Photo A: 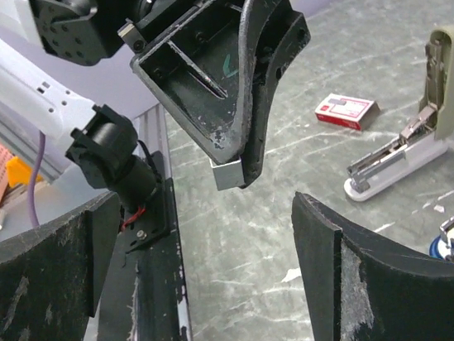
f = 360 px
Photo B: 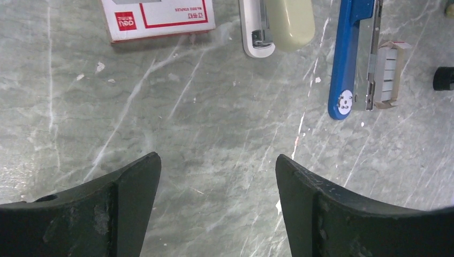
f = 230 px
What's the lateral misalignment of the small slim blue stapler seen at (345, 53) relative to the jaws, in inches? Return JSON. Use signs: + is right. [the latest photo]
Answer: {"right_in": 5.2}
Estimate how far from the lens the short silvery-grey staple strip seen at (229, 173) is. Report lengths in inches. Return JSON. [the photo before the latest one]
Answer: {"result_in": 6.1}
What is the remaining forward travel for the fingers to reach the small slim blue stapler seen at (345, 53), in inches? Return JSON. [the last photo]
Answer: {"result_in": 5.5}
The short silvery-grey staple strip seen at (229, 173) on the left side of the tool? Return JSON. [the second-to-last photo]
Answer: {"result": false}
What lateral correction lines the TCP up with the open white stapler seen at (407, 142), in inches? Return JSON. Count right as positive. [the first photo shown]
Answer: {"right_in": 7.2}
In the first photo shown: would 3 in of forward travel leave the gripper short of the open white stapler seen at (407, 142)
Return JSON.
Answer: {"result": true}
